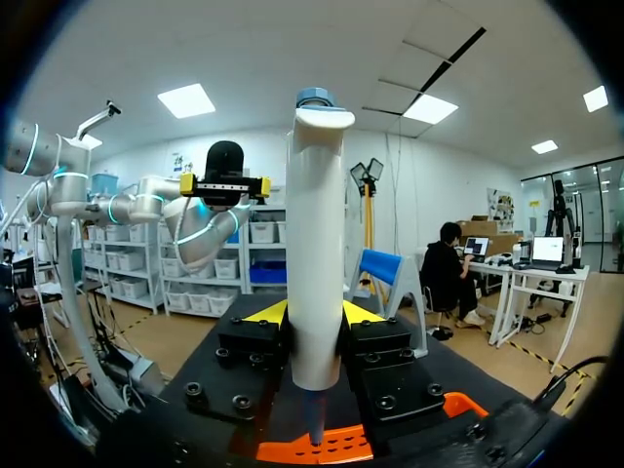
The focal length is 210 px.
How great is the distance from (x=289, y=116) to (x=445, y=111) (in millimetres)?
2143

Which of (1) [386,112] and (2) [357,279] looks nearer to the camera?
(2) [357,279]

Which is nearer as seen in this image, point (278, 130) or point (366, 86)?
point (366, 86)

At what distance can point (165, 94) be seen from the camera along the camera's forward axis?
1454mm

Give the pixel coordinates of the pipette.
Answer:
(317, 224)

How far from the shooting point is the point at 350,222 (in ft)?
8.641

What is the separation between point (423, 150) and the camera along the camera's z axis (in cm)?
298.0

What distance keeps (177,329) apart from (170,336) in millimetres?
204

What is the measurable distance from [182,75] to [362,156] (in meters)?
2.595

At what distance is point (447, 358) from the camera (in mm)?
357

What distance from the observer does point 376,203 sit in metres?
2.834

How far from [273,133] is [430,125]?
93.56 inches

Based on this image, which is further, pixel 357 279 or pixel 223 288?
pixel 223 288

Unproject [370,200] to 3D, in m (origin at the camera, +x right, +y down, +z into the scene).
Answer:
(0.599, -0.305, 2.228)

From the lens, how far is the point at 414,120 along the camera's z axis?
2430mm

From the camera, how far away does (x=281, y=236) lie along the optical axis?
7.300 feet

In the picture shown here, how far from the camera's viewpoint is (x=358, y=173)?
7.974 feet

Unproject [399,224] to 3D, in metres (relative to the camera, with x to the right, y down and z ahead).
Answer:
(1.223, -0.044, 2.865)
